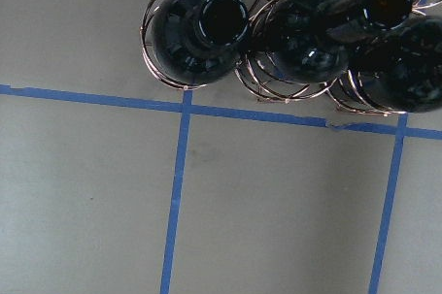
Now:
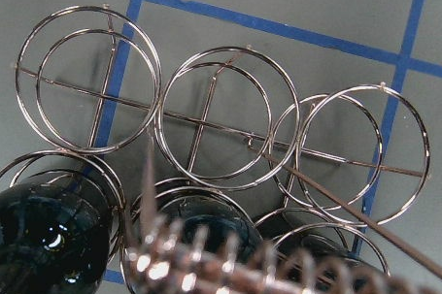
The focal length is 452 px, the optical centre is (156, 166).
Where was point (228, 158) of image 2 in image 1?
hidden
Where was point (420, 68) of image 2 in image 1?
out of view
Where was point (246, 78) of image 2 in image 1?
out of view
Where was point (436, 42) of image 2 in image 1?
out of view
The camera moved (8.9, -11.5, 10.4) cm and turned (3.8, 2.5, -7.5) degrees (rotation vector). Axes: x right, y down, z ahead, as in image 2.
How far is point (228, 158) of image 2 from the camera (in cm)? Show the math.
Same point in image 1: hidden, so can't triangulate
Depth: about 38.8 cm
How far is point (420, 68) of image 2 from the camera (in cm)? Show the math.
Same point in image 1: out of view, so can't triangulate
Depth: about 39.1 cm
